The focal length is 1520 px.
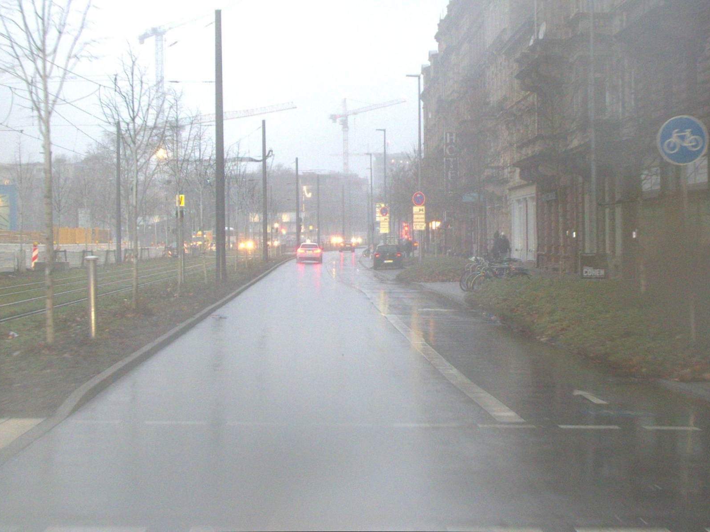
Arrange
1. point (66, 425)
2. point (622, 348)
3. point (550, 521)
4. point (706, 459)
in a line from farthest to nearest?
1. point (622, 348)
2. point (706, 459)
3. point (66, 425)
4. point (550, 521)

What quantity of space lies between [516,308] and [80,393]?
18.9 m

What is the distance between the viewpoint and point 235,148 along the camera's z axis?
54647mm

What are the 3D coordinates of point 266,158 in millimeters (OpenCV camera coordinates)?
(-3202, -3865, 54673)

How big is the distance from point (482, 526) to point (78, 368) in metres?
9.81

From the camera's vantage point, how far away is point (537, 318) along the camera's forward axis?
93.9 ft

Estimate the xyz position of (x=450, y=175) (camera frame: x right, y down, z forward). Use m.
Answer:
(4.05, -3.85, 64.82)

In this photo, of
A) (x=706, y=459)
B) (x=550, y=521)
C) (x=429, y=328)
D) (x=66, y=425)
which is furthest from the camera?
(x=429, y=328)

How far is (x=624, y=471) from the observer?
18.6m

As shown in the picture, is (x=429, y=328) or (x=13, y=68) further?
(x=429, y=328)

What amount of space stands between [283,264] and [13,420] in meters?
41.9

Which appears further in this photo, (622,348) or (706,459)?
(622,348)

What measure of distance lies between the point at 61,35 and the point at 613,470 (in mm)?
8954

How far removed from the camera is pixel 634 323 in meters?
22.7

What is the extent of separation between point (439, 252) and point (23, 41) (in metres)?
46.2

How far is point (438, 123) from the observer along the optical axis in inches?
2550

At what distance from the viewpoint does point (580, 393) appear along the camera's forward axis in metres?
18.8

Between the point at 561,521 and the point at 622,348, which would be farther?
the point at 622,348

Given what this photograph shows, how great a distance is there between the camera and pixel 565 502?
915 centimetres

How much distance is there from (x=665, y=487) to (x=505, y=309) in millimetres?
16529

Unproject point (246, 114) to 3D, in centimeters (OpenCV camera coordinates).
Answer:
(-391, -540, 5448)

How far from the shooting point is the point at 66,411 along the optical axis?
44.1 ft

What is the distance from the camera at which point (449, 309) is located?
64.9 metres
